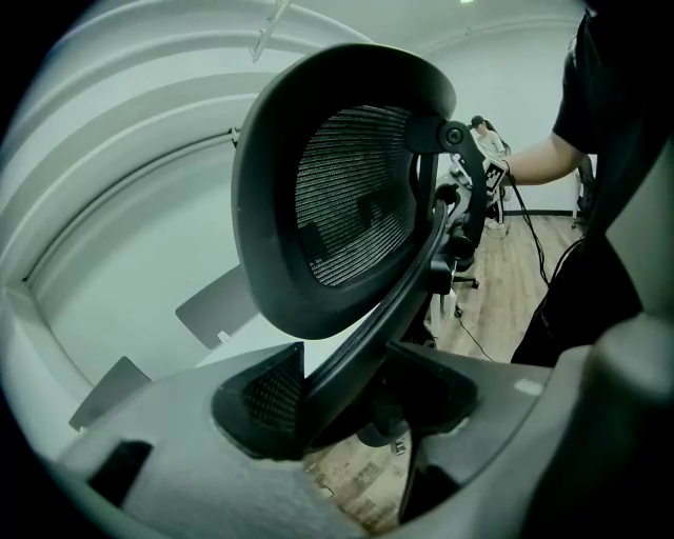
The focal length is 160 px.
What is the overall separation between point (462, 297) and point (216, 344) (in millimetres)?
1682

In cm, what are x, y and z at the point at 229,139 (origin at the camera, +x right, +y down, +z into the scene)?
(-68.1, -79.9, 70.0)

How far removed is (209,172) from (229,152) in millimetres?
182

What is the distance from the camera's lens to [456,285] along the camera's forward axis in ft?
4.137

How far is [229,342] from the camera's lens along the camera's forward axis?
22.39 inches

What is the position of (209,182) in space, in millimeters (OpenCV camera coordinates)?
(-743, -490, 690)

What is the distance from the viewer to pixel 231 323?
1.958 feet

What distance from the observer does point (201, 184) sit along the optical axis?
2.177 ft

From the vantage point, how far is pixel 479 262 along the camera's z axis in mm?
1353

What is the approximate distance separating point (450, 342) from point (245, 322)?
1.240m

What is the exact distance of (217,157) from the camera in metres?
0.689

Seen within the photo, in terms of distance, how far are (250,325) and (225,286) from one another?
201mm

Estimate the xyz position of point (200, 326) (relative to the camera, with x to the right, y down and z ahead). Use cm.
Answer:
(-57.1, 24.2, 50.9)

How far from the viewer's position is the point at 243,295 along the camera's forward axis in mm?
632

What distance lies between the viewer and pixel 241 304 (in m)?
0.626

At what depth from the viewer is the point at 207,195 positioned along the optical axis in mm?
699
